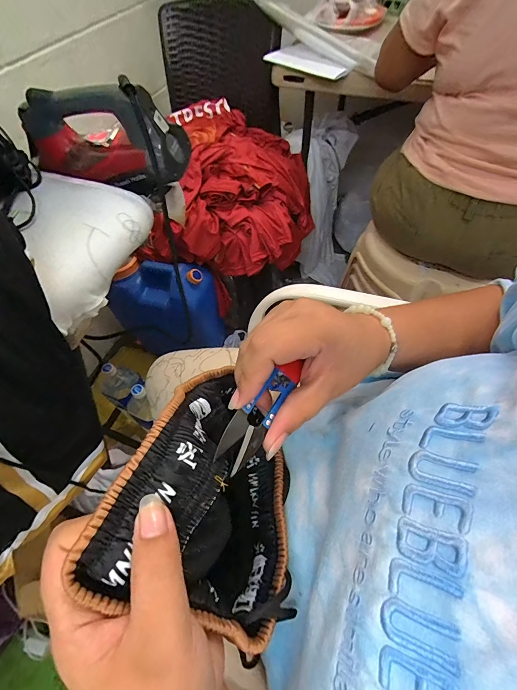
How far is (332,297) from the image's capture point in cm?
47.8

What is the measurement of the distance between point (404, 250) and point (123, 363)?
996 millimetres

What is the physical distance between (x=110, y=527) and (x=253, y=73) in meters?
1.150

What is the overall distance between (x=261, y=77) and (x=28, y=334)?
974mm

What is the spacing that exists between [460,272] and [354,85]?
0.530 m

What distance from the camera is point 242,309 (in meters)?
1.159

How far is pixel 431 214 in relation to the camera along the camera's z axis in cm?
58.7

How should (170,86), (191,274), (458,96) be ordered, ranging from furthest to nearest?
(170,86) > (191,274) > (458,96)

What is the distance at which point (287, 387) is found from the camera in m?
0.219

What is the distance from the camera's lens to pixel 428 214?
23.15 inches

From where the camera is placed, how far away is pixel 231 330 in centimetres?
121.3

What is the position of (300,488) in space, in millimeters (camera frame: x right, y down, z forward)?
(34, 114, 254)

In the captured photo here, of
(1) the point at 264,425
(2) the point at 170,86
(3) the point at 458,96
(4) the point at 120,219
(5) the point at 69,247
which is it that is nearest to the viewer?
(1) the point at 264,425

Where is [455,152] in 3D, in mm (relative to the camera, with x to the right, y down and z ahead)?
(331, -324, 538)

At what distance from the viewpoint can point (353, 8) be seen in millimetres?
864

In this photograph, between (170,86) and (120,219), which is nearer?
(120,219)

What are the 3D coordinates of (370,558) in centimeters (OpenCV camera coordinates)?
(5.3, 10.1, 15.0)

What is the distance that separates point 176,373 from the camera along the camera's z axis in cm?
53.0

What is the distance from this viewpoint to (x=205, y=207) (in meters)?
0.823

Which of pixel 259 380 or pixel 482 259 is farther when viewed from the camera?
pixel 482 259

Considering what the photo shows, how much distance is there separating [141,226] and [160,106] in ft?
2.617

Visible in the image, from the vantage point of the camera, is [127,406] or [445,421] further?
[127,406]

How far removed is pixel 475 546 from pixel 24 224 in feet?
1.823
